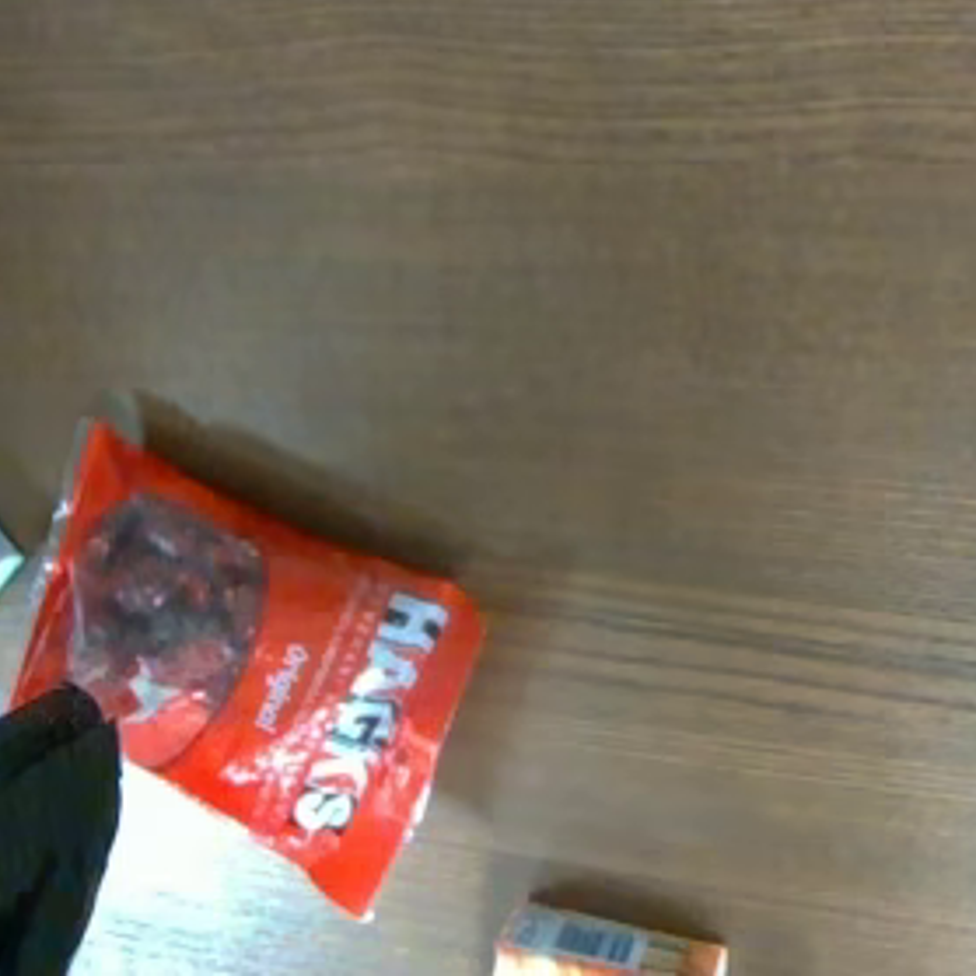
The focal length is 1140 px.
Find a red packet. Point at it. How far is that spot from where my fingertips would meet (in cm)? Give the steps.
Where the fingertips would meet: at (648, 760), depth ≈ 9.5 cm
Red packet: at (267, 655), depth ≈ 36.6 cm
Forward = object depth - fingertip depth = 36.6 - 9.5 = 27.1 cm
Right of the fingertips ≈ -12.4 cm
Down from the fingertips ≈ 6.6 cm
Straight-line distance = sqrt(forward^2 + right^2 + down^2) = sqrt(27.1^2 + (-12.4)^2 + 6.6^2) = 30.5 cm
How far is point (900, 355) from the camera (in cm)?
33.4
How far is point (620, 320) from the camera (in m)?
0.355
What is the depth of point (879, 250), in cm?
33.2
